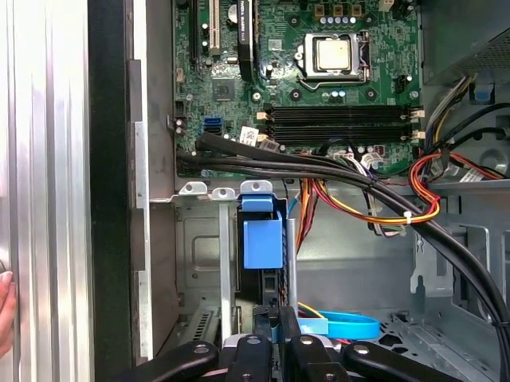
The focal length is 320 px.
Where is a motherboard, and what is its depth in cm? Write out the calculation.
Location: (284, 76)
Opposite edges: (175, 86), (419, 86)
Apparent size = 419 - 175 = 244 px
Real size ≈ 24.4 cm
Depth = focal length * real size / apparent size = 320 * 24.4 / 244 = 32.0 cm
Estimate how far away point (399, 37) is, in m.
0.31
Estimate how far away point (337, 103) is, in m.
0.31
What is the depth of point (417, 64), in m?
0.32
